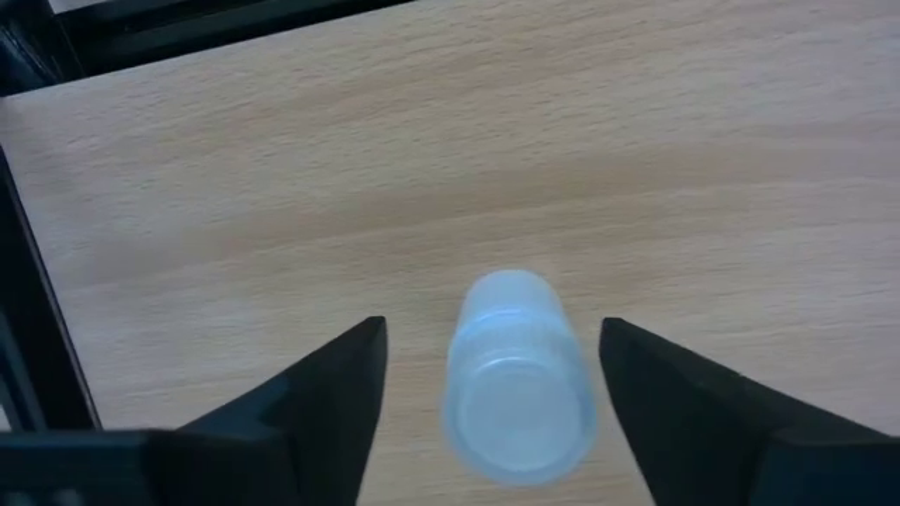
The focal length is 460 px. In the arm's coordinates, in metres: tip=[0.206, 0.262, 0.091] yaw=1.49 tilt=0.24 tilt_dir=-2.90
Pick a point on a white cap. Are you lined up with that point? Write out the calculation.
White cap: at (521, 412)
Going straight down, the gripper lands at: (496, 336)
Offset right in the image ≈ 0.006 m
Offset up in the image ≈ -0.009 m
Image right, in the arm's axes = (cos(yaw), sin(yaw)) = (cos(1.49), sin(1.49)) = (0.081, 0.997)
Image up, in the arm's axes = (-sin(yaw), cos(yaw)) = (-0.997, 0.081)
Move = offset right × image right + offset up × image up = 0.006 × (0.081, 0.997) + (-0.009) × (-0.997, 0.081) = (0.009, 0.005) m
Target = tip + move = (0.206, 0.262) + (0.009, 0.005) = (0.215, 0.267) m
Length of the move = √(0.009² + 0.005²) = 0.010 m
Lined up (within 0.02 m)? 0.010 < 0.02, so yes
